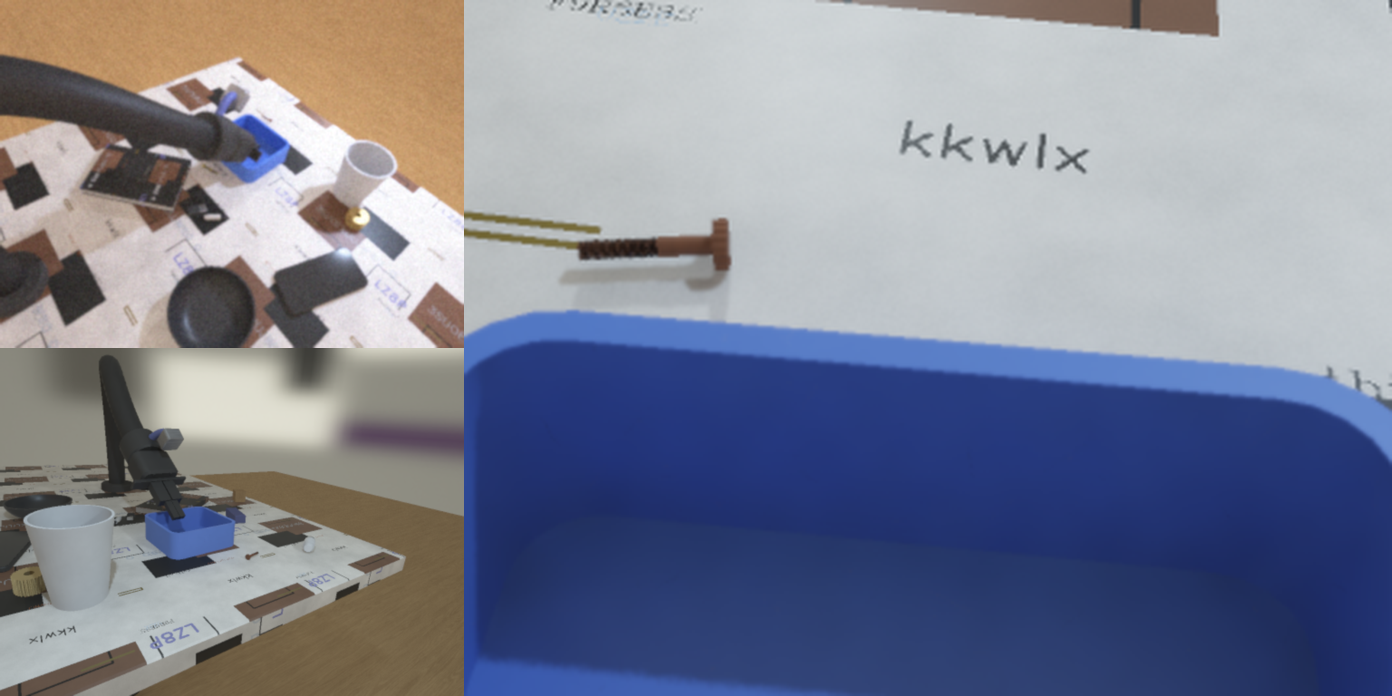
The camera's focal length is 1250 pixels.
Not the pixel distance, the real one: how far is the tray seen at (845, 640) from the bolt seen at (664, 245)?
8.6 centimeters.
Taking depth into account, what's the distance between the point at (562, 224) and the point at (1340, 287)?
14.8 centimeters.
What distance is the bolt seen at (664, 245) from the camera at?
22.8 centimeters.
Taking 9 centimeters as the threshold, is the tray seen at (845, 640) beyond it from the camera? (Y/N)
Y.
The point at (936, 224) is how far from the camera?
24.4 centimeters.
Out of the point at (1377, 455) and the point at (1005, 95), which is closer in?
The point at (1377, 455).
